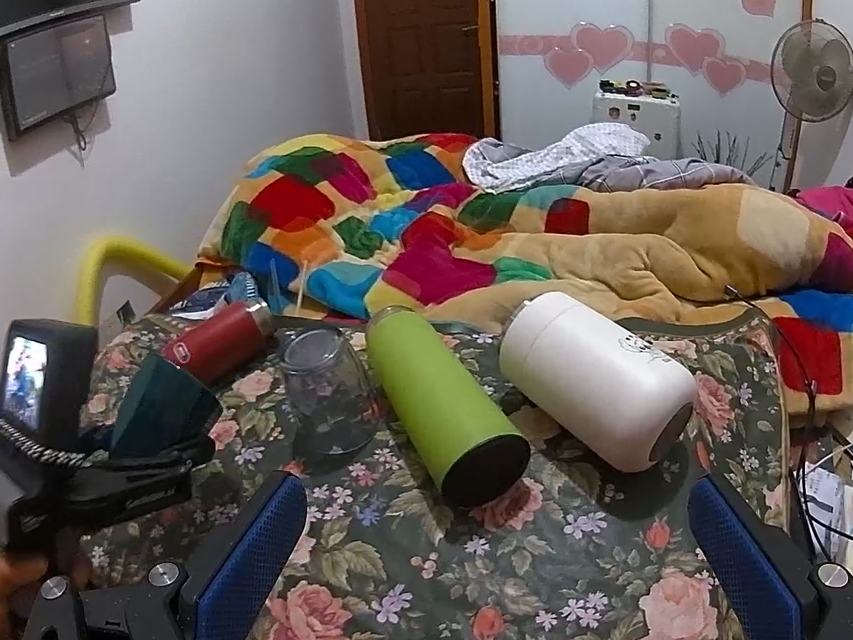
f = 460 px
Query: Can you tell me which is farther away, the quilt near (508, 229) or the green bottle near (443, 410)?
Options: the quilt | the green bottle
Result: the quilt
Query: How far is the green bottle near (443, 410) from the cup near (162, 406)?
Options: 7.4 inches | 4.0 inches
Result: 7.4 inches
Query: Looking at the green bottle near (443, 410), how wide is it?
Options: 2.4 inches | 1.5 inches
Result: 2.4 inches
Query: Which object lies further away from the lens, the cloth or the white bottle near (593, 379)?
Options: the cloth | the white bottle
Result: the white bottle
